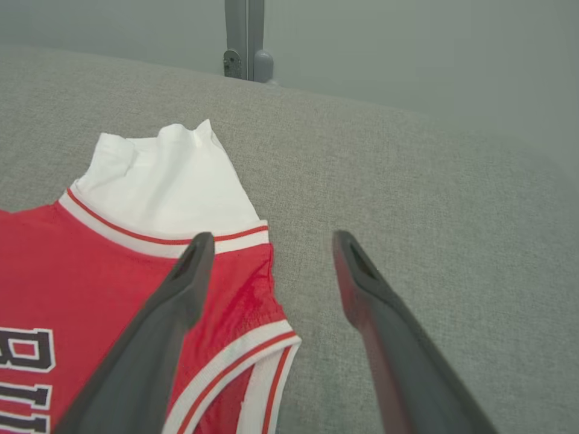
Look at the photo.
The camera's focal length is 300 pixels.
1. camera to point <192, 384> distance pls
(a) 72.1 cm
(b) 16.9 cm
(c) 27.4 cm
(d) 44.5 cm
b
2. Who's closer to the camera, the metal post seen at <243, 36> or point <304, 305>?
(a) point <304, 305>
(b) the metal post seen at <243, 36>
a
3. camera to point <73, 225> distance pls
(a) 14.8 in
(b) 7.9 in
b
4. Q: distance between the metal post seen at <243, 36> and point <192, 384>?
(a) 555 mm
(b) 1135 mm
a
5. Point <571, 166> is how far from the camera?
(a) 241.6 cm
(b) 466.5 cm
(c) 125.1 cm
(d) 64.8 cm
d
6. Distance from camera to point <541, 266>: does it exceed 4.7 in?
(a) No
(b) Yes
b
